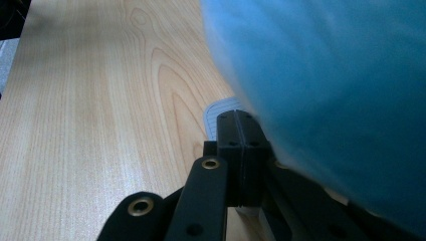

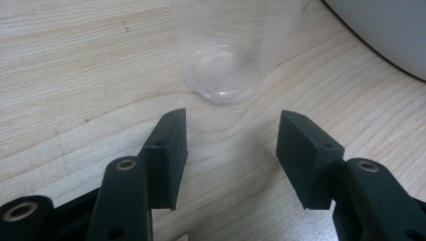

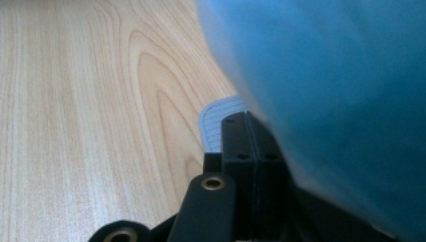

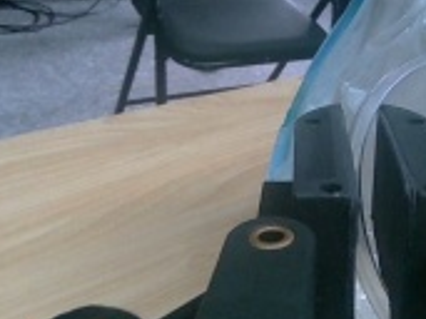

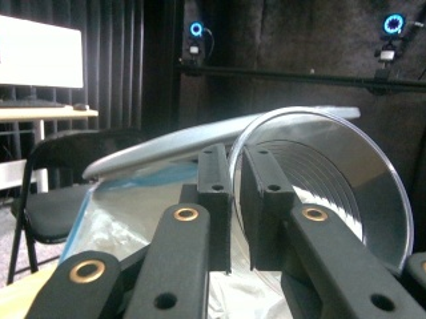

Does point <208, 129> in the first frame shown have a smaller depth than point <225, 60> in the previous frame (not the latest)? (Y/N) Y.
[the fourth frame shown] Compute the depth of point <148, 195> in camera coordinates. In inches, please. 17.2
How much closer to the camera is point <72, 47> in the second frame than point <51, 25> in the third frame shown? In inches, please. 3.3
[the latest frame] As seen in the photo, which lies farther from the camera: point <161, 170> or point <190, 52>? point <190, 52>
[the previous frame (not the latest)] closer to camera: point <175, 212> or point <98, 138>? point <175, 212>
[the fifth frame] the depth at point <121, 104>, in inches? 89.2
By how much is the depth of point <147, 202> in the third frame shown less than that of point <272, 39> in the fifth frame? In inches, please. 48.5
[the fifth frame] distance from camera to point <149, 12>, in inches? 79.8
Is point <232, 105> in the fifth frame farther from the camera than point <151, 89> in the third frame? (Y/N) Y.
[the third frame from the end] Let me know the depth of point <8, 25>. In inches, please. 8.6
